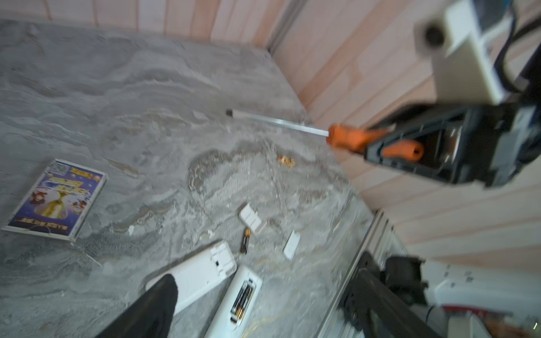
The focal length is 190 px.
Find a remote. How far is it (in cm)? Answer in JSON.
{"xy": [247, 273], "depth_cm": 32.6}
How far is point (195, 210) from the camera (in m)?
0.340
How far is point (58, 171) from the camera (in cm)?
24.5
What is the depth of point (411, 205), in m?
0.652
